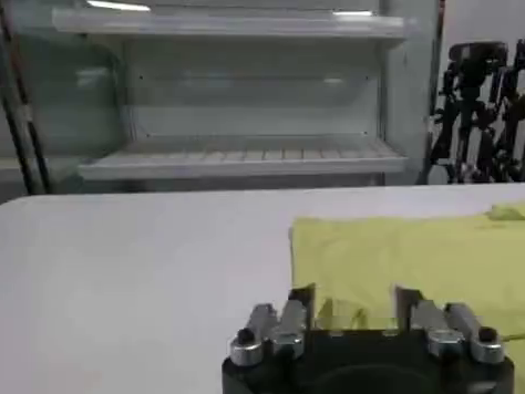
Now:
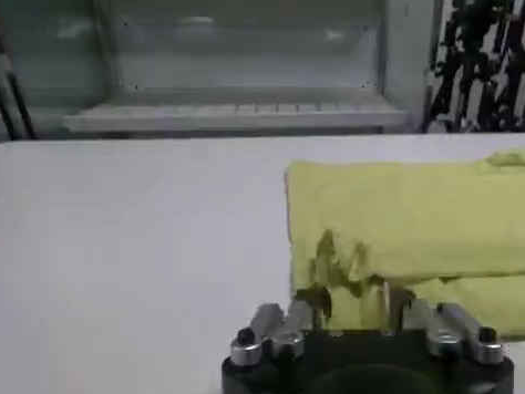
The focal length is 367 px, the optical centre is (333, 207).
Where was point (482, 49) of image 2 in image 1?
[479, 98]
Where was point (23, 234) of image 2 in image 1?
[42, 294]
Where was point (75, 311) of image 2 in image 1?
[91, 378]
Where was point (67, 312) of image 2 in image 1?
[82, 379]
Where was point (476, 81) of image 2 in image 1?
[475, 128]
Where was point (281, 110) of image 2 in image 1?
[287, 157]
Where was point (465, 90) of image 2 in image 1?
[464, 136]
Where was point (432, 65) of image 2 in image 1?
[431, 113]
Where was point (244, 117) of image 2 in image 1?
[251, 165]
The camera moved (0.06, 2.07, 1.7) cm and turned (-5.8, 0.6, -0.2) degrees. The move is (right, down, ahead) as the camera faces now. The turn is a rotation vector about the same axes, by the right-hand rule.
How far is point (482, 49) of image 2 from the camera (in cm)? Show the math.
Match in image 1: (479, 98)
Lens distortion: small
With the camera's turn undone = (479, 98) rotated by (5.8, -0.6, 0.2) degrees = (480, 57)
Disparity in y = 57 − 49 = 8 px, too small to triangulate
Depth ≈ 110.6 cm
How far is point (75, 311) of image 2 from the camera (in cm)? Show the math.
Match in image 1: (91, 378)
Lens distortion: small
With the camera's turn undone = (91, 378) rotated by (5.8, -0.6, 0.2) degrees = (95, 335)
Disparity in y = 335 − 311 = 24 px
Pixels from centre = 335 − 207 = 128 px
Depth = (focal length × move down − pixels from centre × move ahead) ÷ disparity = (367 × 2.07 − 128 × 1.7) ÷ 24 = (759.69 − 217.6) ÷ 24 = 542.09 ÷ 24 = 22.6 cm
